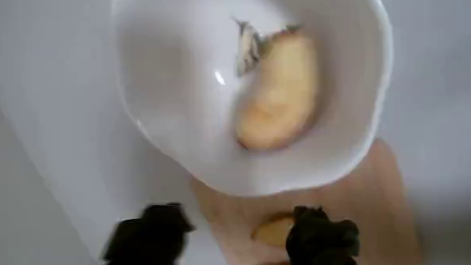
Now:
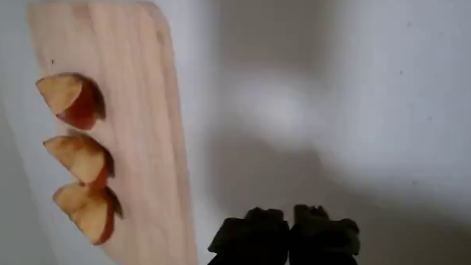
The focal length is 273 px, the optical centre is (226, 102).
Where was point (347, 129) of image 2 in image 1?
out of view
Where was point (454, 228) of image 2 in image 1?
out of view
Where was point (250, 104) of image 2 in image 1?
out of view
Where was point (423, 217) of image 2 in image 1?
out of view
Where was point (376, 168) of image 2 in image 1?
out of view
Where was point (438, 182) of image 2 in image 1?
out of view
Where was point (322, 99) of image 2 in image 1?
out of view
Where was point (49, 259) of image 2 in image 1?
out of view
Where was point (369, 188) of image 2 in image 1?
out of view
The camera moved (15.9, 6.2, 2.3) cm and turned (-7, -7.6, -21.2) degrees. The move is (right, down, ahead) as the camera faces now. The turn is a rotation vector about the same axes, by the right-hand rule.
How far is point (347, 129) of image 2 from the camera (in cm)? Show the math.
Same point in image 1: out of view, so can't triangulate
Estimated depth ≈ 7.8 cm
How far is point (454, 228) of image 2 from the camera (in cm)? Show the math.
Same point in image 1: out of view, so can't triangulate
Estimated depth ≈ 7.0 cm
